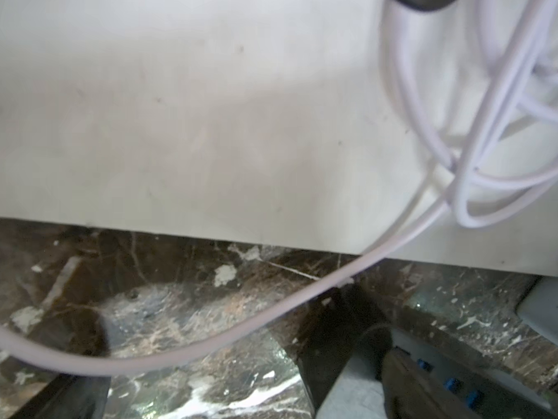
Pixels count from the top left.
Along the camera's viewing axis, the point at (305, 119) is 3 in out.
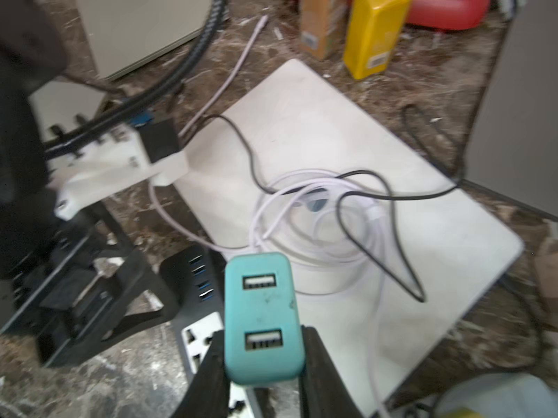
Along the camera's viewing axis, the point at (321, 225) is 9 in out.
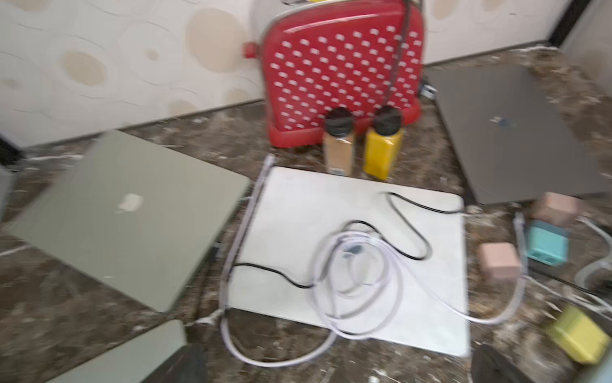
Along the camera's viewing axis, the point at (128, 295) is 15 in out.
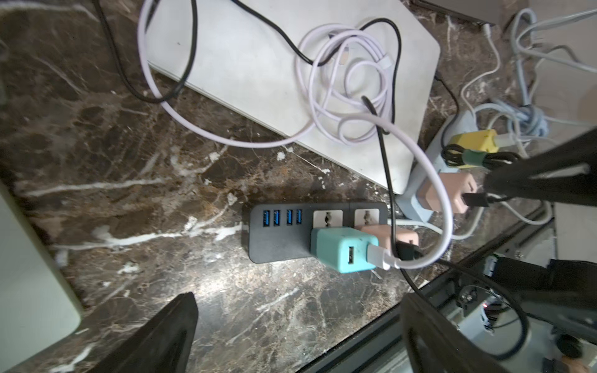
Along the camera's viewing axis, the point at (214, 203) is 7 in out.
